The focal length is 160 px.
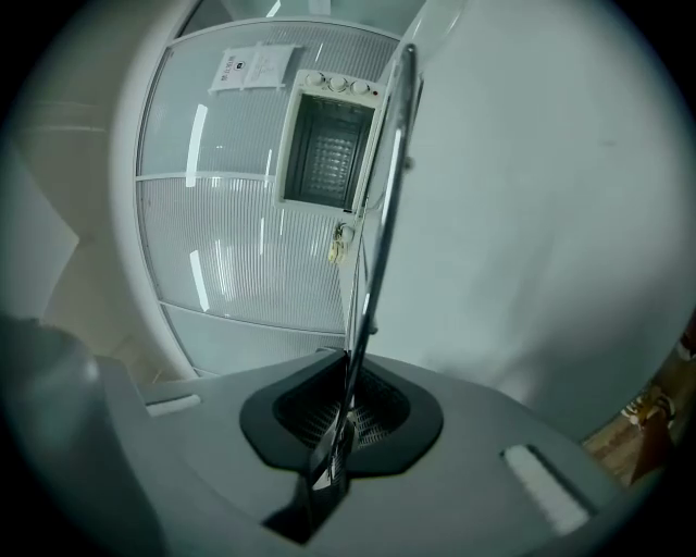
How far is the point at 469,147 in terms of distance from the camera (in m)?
0.106

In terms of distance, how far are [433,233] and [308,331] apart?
131.0cm

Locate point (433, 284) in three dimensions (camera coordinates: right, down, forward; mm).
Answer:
(82, 11, 152)

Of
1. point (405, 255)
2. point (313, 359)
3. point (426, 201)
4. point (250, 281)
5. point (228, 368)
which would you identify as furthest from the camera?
point (228, 368)

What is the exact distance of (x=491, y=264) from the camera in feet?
0.306

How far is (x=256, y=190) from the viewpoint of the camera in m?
0.785

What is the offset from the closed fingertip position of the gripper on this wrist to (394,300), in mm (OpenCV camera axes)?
(69, -14, 118)

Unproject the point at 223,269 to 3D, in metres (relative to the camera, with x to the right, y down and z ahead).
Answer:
(-0.870, -0.026, 0.966)

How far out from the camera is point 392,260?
24.5 centimetres

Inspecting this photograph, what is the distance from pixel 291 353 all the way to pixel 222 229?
1.184 meters

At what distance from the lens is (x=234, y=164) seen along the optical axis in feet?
2.286

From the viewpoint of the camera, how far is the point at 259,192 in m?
0.791

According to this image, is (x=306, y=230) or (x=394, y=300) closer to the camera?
(x=394, y=300)

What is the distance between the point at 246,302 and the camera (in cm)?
110.4

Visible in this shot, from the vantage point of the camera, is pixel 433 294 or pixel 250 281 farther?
pixel 250 281

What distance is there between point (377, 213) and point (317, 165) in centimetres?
42.1

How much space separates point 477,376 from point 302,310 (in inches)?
47.37

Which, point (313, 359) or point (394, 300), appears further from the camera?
point (394, 300)

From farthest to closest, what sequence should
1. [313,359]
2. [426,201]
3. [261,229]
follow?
[261,229] > [426,201] > [313,359]

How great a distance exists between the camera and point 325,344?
4.522 feet

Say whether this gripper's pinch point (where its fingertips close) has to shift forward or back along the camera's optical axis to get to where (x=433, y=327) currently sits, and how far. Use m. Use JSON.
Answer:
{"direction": "forward", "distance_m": 0.036}

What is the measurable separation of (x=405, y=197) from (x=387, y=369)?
22.7 centimetres

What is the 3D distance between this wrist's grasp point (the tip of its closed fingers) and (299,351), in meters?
1.528

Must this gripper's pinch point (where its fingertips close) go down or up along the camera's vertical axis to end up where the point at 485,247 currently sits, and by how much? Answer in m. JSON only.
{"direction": "up", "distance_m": 0.071}

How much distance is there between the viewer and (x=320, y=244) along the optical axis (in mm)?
974

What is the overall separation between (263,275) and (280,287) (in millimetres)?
137

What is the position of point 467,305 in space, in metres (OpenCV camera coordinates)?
(0.091, 0.025, 0.110)
